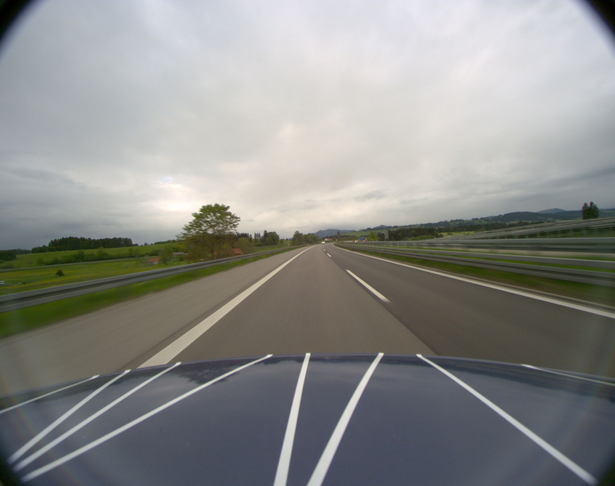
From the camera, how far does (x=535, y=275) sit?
20.7 ft

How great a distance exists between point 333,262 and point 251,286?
9.30m

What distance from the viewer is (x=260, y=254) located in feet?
74.8

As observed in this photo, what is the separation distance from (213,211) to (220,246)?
4.28 metres

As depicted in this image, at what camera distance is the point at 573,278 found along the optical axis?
210 inches

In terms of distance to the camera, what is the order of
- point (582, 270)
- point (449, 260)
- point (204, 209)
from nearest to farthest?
point (582, 270) < point (449, 260) < point (204, 209)

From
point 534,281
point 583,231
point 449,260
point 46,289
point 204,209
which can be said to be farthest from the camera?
point 46,289

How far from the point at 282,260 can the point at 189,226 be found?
12811 mm

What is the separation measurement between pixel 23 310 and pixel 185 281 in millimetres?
5419

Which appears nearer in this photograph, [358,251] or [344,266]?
[344,266]

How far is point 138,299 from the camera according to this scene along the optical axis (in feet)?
22.1

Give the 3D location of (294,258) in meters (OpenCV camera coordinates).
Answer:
(-1.42, 1.36, 22.22)

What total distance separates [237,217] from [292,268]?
738 inches

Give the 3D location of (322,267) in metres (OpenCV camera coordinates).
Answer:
(0.85, 1.41, 13.82)

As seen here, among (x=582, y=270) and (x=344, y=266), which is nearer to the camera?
(x=582, y=270)

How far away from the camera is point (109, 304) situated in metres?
6.01

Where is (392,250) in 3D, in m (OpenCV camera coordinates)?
(7.91, 0.46, 20.34)

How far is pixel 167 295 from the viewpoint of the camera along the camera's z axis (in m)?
7.48

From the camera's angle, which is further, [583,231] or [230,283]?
[583,231]

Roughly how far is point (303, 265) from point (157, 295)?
949 cm

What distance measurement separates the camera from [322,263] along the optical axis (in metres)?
16.4

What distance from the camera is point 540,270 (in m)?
6.98

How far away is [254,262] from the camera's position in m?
19.3
